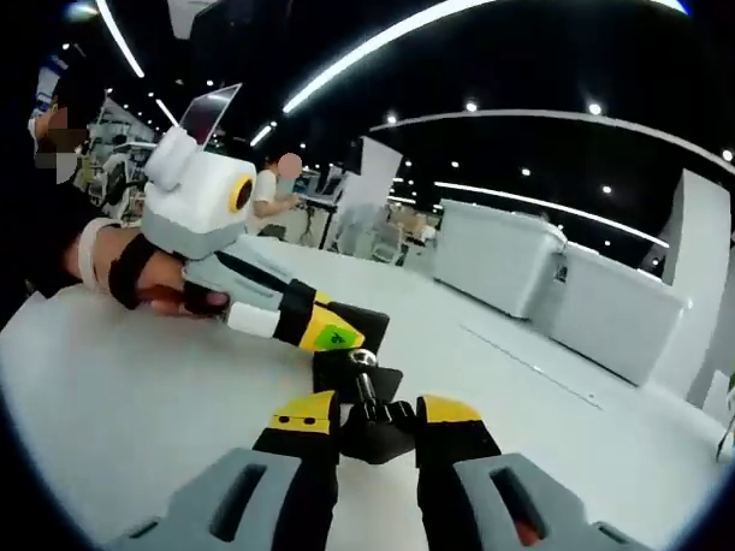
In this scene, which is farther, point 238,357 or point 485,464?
point 238,357

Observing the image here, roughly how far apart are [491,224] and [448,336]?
478 mm

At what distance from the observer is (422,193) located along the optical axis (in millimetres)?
4986

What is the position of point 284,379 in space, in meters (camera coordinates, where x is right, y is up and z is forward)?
(-0.056, -0.069, 0.154)

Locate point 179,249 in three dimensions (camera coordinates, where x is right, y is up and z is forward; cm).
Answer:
(-10.7, 1.4, 11.5)

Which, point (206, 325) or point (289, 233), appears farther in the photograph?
point (289, 233)

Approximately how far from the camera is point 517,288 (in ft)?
2.00

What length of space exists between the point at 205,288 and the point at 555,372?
458 millimetres

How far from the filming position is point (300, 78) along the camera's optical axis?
9.264 feet

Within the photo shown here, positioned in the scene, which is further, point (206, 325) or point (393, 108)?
point (393, 108)

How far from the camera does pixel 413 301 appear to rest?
48.0 centimetres

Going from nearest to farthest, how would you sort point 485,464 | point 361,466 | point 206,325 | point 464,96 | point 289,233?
point 485,464 → point 361,466 → point 206,325 → point 289,233 → point 464,96

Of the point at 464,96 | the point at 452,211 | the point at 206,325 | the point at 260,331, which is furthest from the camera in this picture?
the point at 464,96

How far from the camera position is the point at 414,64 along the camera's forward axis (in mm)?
2214

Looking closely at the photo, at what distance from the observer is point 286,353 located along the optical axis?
18.6 cm

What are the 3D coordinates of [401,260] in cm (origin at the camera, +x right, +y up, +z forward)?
(44.7, 20.0, 335.2)

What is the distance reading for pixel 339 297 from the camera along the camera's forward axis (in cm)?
36.2

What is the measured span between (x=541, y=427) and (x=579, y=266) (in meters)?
0.50

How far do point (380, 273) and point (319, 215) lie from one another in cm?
154.0

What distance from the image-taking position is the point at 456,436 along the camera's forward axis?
68 mm

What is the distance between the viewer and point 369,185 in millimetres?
4209

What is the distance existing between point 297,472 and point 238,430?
70 millimetres

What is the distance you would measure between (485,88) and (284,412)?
3.39 metres
